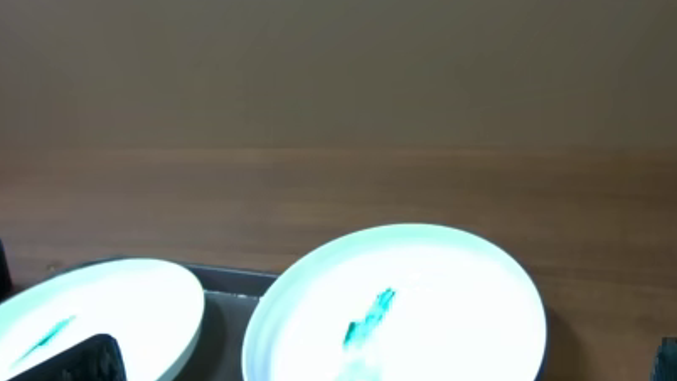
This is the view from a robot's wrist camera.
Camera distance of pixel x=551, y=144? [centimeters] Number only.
59.6
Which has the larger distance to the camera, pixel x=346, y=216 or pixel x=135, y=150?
pixel x=135, y=150
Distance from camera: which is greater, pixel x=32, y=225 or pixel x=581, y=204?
pixel x=32, y=225
